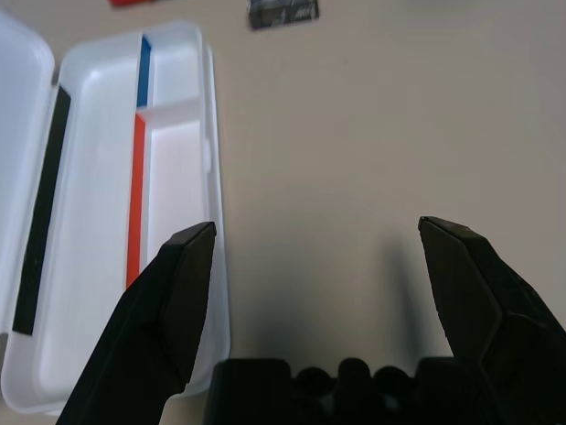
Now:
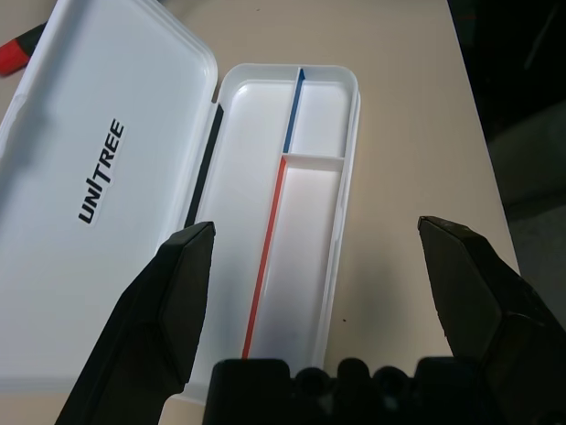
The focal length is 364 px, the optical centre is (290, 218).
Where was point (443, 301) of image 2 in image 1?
on the gripper
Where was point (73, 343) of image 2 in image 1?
hidden
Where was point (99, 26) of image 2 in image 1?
out of view
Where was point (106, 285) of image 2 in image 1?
hidden
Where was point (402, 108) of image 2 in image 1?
out of view
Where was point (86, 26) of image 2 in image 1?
out of view
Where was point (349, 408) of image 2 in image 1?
on the gripper
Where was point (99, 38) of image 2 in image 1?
out of view
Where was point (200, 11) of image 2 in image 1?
out of view
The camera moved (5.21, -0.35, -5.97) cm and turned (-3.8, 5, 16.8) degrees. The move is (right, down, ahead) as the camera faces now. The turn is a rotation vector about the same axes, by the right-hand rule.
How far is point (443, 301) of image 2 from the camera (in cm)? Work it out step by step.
Same point in image 1: it moves with the camera, so can't triangulate
Depth by eye ~ 10.5 cm
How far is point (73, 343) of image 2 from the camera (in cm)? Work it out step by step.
Same point in image 1: hidden, so can't triangulate
Depth by eye ~ 15.7 cm
